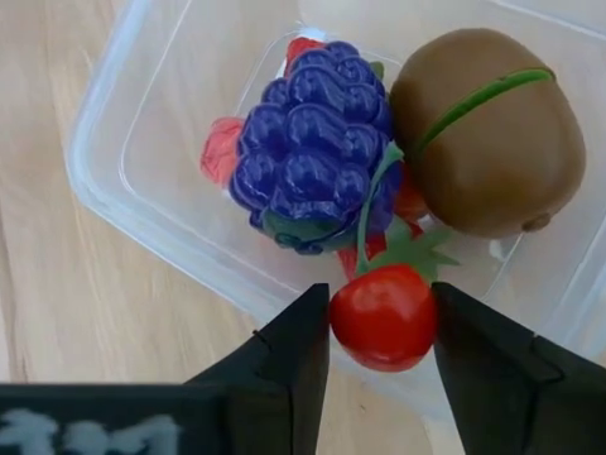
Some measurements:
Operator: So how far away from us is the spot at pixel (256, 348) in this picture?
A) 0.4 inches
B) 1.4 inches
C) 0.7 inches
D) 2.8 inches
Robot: D
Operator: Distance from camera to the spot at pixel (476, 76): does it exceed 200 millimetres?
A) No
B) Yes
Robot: A
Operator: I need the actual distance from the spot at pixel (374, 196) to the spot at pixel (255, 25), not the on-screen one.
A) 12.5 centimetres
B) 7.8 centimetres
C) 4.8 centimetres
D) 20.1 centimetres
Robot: A
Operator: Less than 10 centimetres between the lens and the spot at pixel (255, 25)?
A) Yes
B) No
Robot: B
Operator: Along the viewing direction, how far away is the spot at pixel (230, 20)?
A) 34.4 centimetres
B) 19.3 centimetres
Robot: B
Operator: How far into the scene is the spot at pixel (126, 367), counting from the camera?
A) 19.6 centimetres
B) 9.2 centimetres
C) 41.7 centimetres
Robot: A
